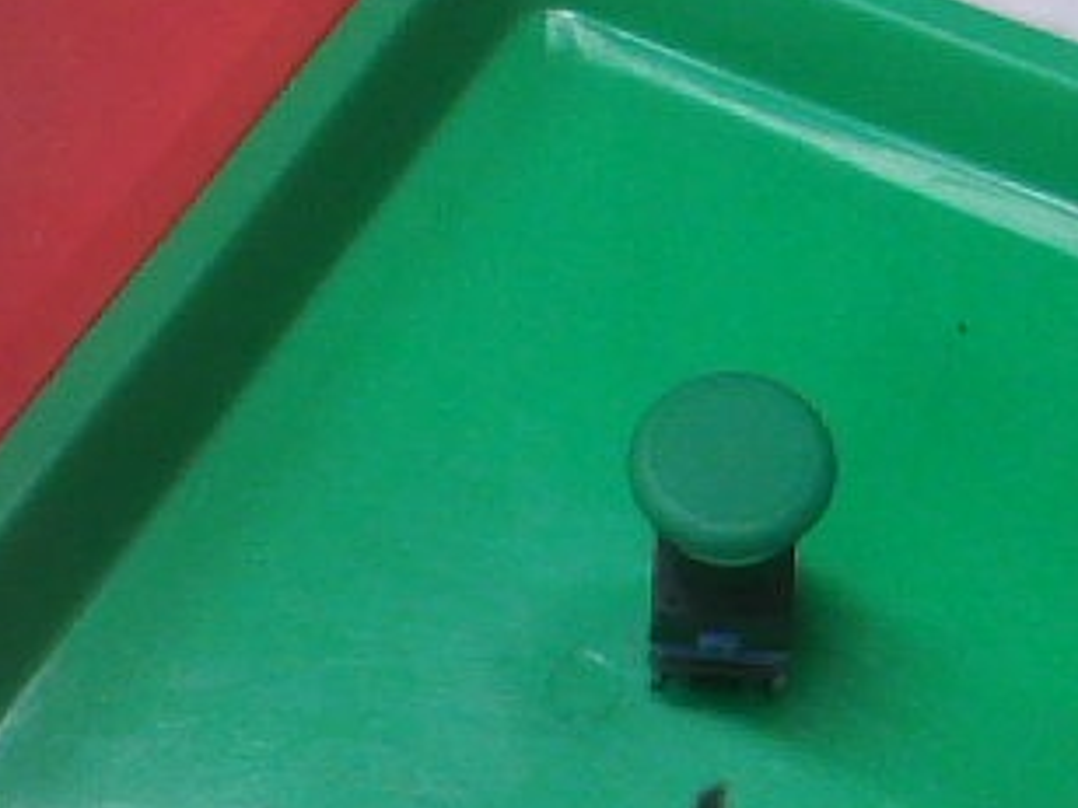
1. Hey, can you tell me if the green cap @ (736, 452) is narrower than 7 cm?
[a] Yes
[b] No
a
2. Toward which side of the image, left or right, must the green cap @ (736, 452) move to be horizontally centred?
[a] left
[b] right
a
